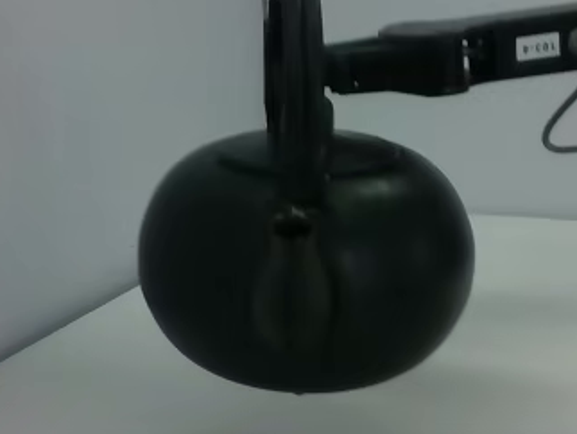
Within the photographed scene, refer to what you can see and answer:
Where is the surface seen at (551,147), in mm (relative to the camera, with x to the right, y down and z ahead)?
(200, -52, 864)

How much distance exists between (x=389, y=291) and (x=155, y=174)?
43.1cm

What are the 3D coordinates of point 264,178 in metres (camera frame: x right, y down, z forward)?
(-0.008, -0.013, 0.381)

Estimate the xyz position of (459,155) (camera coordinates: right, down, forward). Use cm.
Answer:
(13.7, -4.9, 89.6)

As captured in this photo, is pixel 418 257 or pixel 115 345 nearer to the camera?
pixel 418 257

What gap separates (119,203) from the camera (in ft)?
2.435

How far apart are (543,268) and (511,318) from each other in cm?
10.6

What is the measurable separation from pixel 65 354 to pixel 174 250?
0.893 ft

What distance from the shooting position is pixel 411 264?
37.8cm

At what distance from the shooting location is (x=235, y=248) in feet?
1.232

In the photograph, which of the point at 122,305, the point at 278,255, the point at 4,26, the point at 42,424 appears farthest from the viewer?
the point at 122,305

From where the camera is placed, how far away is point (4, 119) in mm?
627

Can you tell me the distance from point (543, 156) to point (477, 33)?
0.466 m

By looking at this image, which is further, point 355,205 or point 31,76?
point 31,76

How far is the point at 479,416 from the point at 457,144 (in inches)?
15.80

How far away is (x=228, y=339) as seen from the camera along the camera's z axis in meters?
0.379

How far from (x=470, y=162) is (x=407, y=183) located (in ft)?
1.697

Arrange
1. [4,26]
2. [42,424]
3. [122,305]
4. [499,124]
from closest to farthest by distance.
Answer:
[42,424] → [4,26] → [122,305] → [499,124]

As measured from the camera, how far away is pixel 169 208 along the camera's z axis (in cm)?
39.9

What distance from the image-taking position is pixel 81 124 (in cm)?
69.7

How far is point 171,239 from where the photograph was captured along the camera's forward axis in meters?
0.393

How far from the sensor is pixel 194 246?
384 millimetres

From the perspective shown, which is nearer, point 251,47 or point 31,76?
point 31,76
